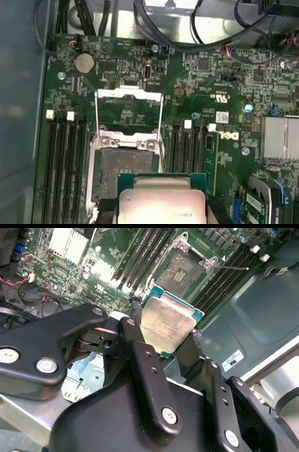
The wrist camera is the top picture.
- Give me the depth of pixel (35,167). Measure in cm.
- Measured from the camera, pixel (35,167) is 31.3 cm away.
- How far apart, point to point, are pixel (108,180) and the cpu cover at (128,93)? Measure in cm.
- The actual distance between pixel (108,180) and the cpu cover at (128,93) is close to 9.0 cm.
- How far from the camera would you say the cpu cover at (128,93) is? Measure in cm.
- The cpu cover at (128,93) has a depth from the camera of 31.3 cm.
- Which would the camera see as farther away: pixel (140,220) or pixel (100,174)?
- In terms of distance to the camera, between pixel (140,220) and pixel (100,174) the larger belongs to pixel (100,174).
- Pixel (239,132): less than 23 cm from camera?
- No.
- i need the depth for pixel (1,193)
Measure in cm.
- The camera is separated from pixel (1,193) by 24.4 cm.
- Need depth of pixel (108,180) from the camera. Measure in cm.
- The depth of pixel (108,180) is 31.5 cm.
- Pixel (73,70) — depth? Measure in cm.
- The estimated depth of pixel (73,70) from the camera is 31.5 cm.
